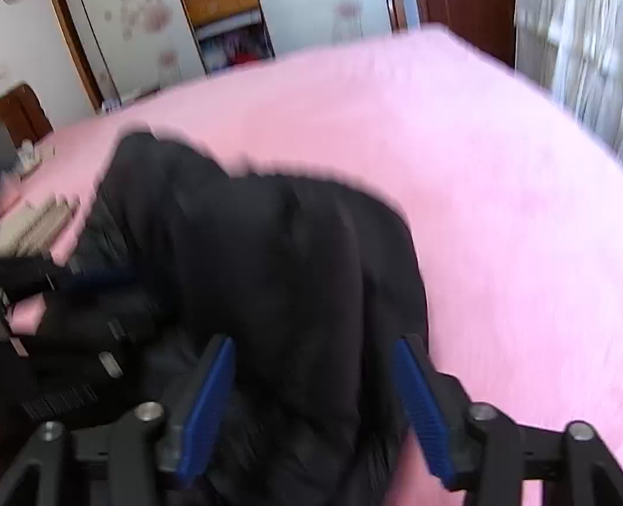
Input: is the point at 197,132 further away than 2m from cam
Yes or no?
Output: No
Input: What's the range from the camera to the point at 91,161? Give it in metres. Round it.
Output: 0.92
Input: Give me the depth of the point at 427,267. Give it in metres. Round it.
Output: 0.29
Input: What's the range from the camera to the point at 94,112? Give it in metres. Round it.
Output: 2.05
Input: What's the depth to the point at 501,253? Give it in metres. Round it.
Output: 0.28
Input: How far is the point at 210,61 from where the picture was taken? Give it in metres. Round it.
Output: 1.95
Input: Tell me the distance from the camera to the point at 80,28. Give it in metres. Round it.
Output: 1.67
